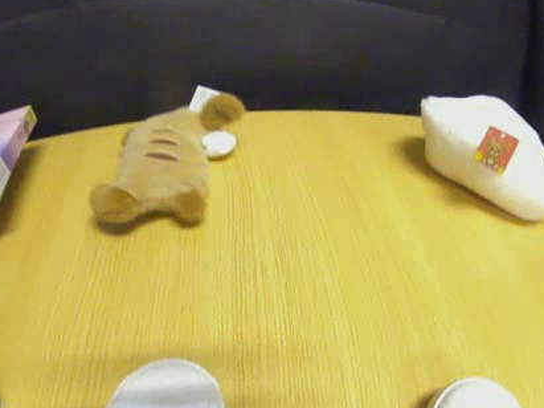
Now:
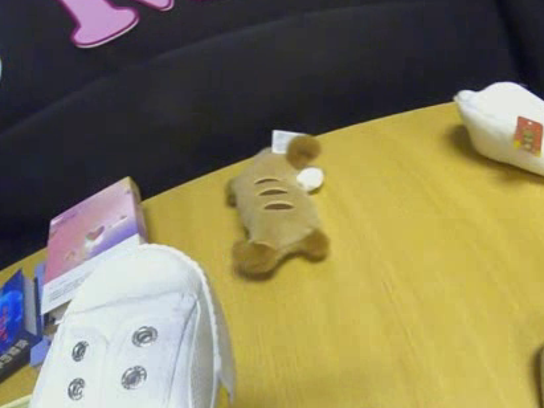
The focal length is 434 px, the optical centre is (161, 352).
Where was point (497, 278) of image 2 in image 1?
[400, 295]
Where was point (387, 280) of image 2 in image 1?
[258, 266]
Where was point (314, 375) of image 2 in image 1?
[124, 356]
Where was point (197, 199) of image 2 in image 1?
[93, 144]
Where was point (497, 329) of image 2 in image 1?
[379, 353]
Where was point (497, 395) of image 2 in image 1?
out of view
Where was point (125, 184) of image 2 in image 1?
[21, 112]
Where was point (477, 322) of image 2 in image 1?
[355, 339]
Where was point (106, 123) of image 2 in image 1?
[36, 53]
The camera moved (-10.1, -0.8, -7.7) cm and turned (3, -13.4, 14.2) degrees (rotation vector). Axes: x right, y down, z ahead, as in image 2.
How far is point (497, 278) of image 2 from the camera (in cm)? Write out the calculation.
Same point in image 1: (400, 295)
Lens distortion: too large to triangulate
Depth by eye: about 35.7 cm
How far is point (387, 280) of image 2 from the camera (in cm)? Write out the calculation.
Same point in image 1: (258, 266)
Lens distortion: too large to triangulate
Depth by eye: about 43.4 cm
